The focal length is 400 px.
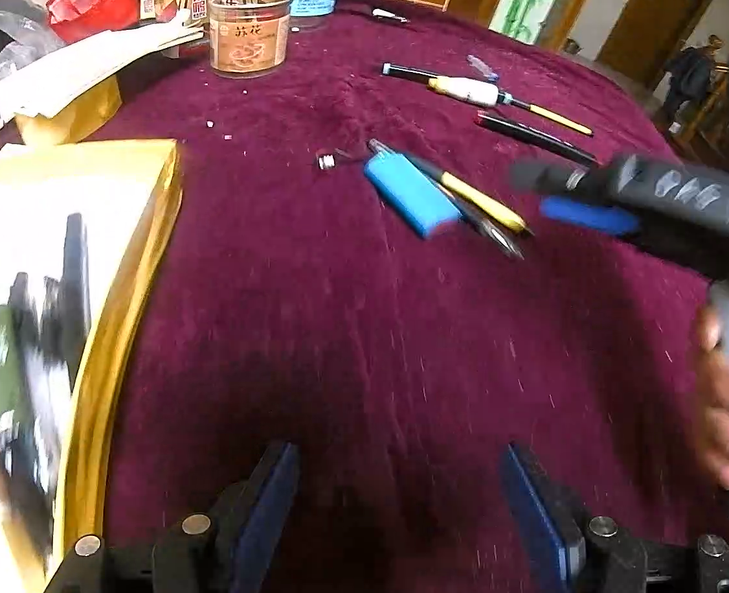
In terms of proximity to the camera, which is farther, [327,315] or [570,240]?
[570,240]

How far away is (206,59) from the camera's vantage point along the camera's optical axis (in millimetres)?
370

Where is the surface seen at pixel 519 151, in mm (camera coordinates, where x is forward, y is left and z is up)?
(352, -148, 146)

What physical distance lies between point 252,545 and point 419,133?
1.101ft

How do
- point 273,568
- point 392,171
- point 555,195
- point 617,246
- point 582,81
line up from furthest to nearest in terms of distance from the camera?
point 582,81
point 617,246
point 392,171
point 555,195
point 273,568

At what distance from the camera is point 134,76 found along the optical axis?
0.342m

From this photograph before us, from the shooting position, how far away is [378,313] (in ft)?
0.714

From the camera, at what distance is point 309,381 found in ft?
0.623

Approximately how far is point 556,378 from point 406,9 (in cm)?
66.6

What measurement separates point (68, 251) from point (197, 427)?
0.444 feet

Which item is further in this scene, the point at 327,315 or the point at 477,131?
the point at 477,131

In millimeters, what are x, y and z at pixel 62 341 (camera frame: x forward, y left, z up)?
(161, 157, -18)

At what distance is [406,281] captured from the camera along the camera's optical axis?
0.234 m

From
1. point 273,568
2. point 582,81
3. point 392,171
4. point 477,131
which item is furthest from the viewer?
point 582,81

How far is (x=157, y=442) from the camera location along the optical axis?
0.522 feet

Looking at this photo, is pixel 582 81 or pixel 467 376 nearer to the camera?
pixel 467 376

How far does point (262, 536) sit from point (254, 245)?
0.181m

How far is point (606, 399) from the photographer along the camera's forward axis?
210mm

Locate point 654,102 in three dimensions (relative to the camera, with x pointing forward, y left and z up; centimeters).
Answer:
(303.4, -298.6, 220.3)

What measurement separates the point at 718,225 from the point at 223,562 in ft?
0.572

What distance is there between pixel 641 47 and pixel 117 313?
5.014 meters

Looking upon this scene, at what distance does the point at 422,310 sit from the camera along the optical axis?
224 mm

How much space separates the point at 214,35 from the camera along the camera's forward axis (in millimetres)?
314
